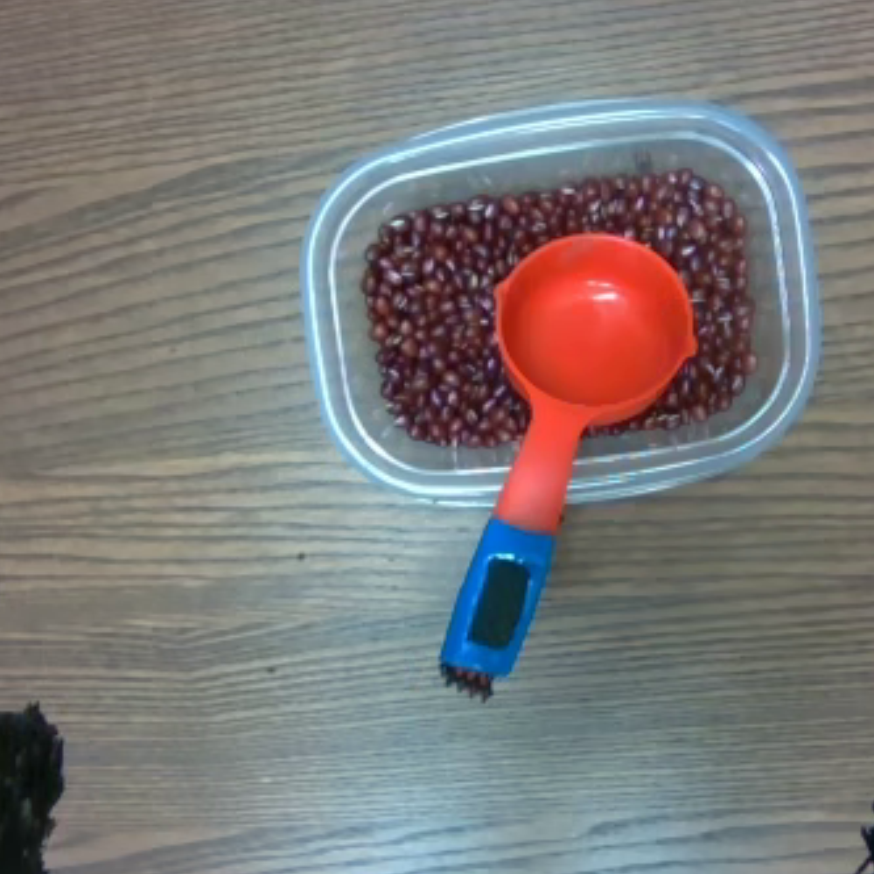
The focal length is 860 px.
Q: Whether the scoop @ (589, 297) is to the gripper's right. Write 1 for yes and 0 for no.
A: 1
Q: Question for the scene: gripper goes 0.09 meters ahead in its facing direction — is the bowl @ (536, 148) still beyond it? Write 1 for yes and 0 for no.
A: 1
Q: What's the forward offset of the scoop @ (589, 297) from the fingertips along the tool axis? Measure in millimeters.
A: 211 millimeters
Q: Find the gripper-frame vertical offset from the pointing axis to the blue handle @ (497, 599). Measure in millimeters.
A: Down 77 millimeters
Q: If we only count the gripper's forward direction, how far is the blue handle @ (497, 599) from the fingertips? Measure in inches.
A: 5.6 inches
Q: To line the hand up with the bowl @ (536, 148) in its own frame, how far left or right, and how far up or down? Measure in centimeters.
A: Right 1.6 centimeters, up 4.6 centimeters
